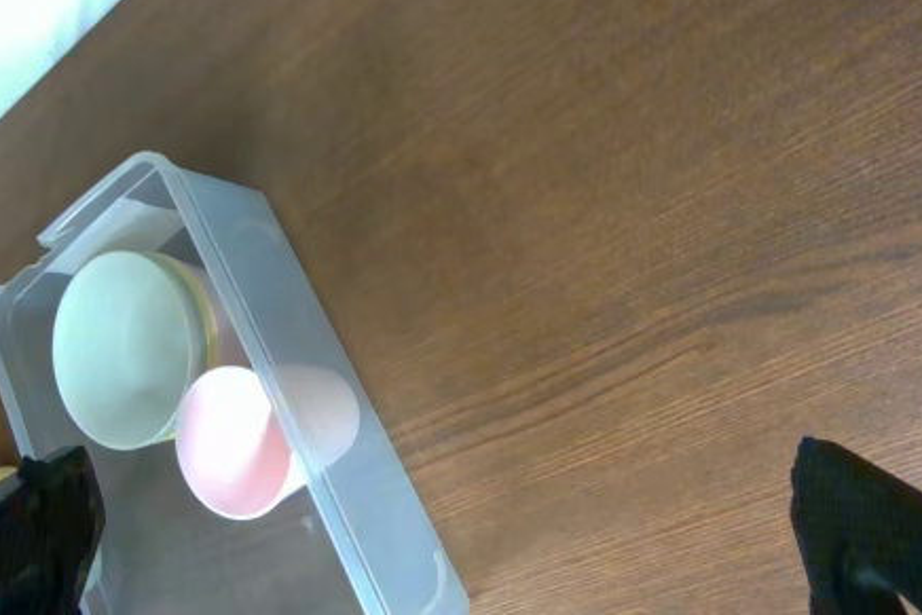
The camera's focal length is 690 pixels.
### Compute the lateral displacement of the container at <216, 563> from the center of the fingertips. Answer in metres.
0.147 metres to the left

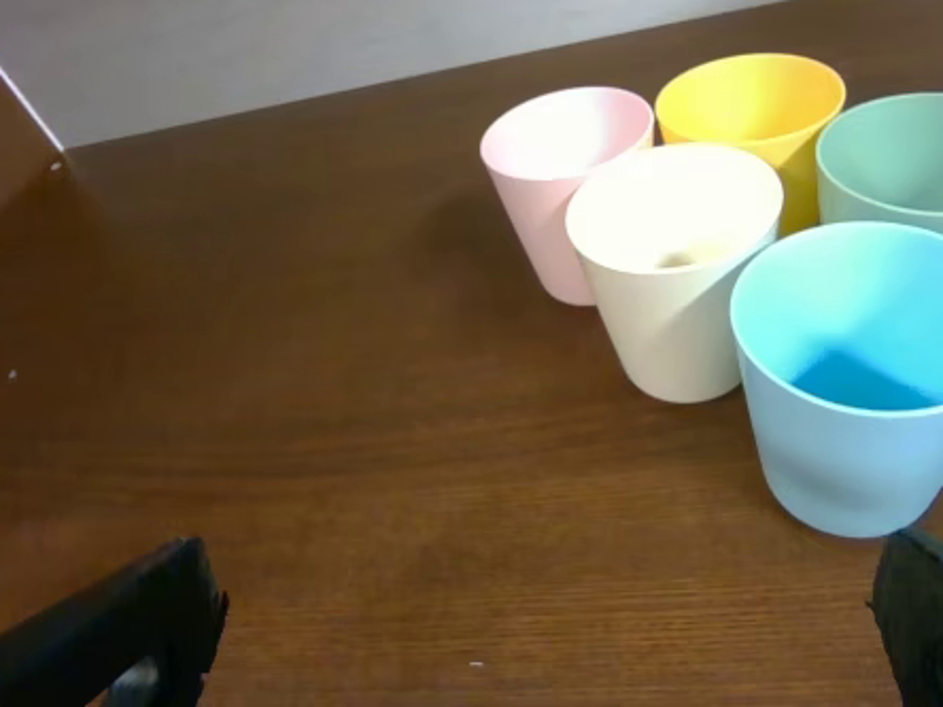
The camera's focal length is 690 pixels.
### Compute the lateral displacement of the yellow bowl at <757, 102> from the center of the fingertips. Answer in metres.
0.094 metres to the right

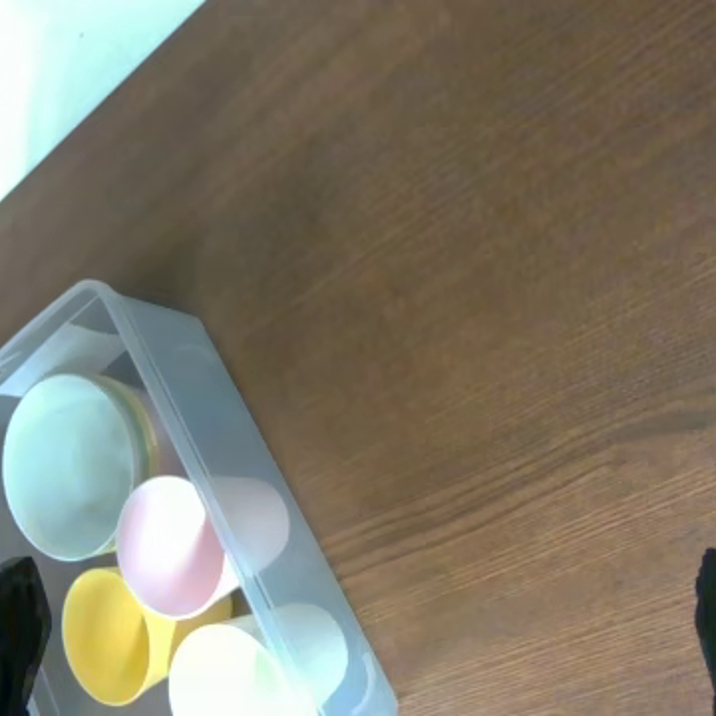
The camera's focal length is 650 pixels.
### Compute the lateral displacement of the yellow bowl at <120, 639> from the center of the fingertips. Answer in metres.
0.142 metres to the left

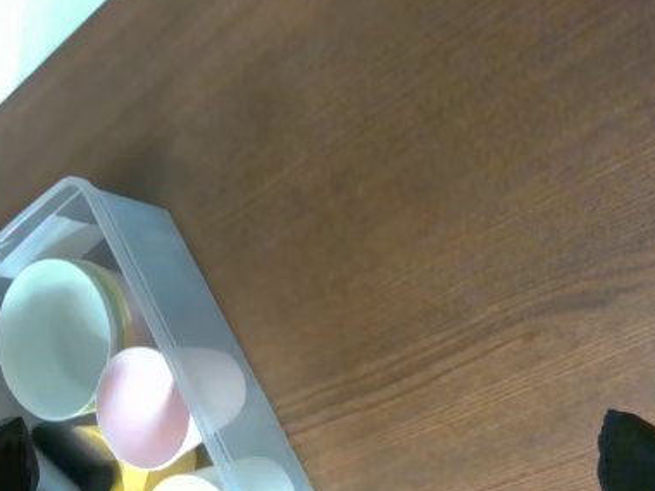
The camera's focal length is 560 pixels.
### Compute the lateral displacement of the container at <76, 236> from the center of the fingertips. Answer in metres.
0.180 metres to the left

